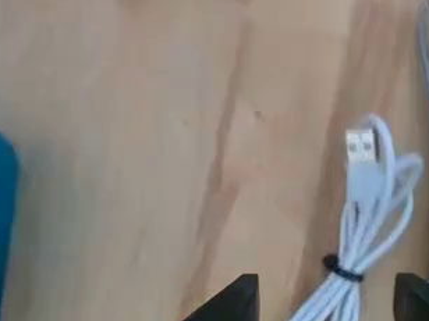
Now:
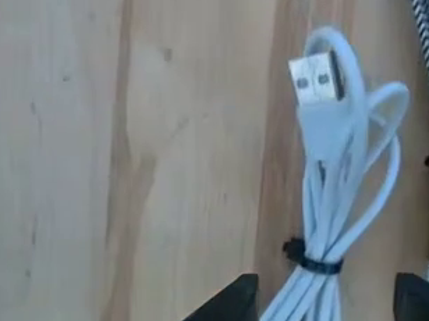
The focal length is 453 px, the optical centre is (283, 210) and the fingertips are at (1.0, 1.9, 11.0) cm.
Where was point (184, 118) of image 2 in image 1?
[263, 160]
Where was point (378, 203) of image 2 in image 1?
[394, 235]
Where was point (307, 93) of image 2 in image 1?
[355, 154]
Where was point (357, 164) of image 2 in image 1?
[382, 207]
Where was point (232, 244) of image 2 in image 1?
[285, 253]
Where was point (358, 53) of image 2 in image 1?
[392, 132]
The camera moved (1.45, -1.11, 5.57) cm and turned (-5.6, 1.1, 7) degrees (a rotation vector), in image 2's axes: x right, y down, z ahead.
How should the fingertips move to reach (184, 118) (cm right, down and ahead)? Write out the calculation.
In image 1: (263, 160)
Lens distortion: small
Corrected for the turn = (263, 160) rotated by (5.6, -1.1, -7) degrees = (245, 118)
Shift in x = 245 - 184 = 61 px
Pixels from centre = 245 - 283 = -38 px
Depth = (focal length * move right - pixels from centre * move ahead) / shift = (453 * 1.45 - (-38) * 5.57) / 61 = (656.85 - (-211.66)) / 61 = 868.51 / 61 = 14.2 cm
Right of the camera = (x - centre x) * depth / focal length = (184 - 283) * 14.2 / 453 = -3.1 cm
Down from the camera = (y - centre y) * depth / focal length = (118 - 210) * 14.2 / 453 = -2.9 cm
From the fingertips = (right, down, depth) - fingertips = (-3.1, -2.9, 14.2) - (1.0, 1.9, 11.0) = (-4.1, -4.8, 3.2) cm
If I closed now, would that point be between the fingertips? no
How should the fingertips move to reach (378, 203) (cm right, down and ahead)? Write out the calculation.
In image 1: (394, 235)
Lens distortion: small
Corrected for the turn = (394, 235) rotated by (5.6, -1.1, -7) degrees = (384, 178)
Shift in y = 178 - 203 = -25 px
Pixels from centre = 178 - 210 = -32 px
Depth = (focal length * move down - pixels from centre * move ahead) / shift = (453 * (-1.11) - (-32) * 5.57) / (-25) = (-502.83 - (-178.24)) / (-25) = -324.59 / (-25) = 13.0 cm
Right of the camera = (x - centre x) * depth / focal length = (378 - 283) * 13.0 / 453 = 2.7 cm
Down from the camera = (y - centre y) * depth / focal length = (203 - 210) * 13.0 / 453 = -0.2 cm
From the fingertips = (right, down, depth) - fingertips = (2.7, -0.2, 13.0) - (1.0, 1.9, 11.0) = (1.7, -2.1, 2.0) cm
If I closed now, would that point be between the fingertips? no
